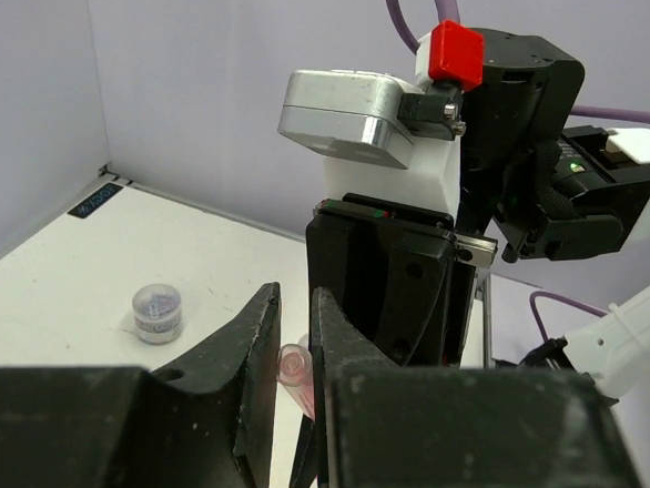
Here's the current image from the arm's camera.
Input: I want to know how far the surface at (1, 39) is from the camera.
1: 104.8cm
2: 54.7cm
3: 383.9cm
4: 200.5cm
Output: 2
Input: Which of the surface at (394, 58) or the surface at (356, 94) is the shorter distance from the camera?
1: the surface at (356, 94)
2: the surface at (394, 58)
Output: 1
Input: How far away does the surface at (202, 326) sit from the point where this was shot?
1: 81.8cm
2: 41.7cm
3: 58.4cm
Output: 3
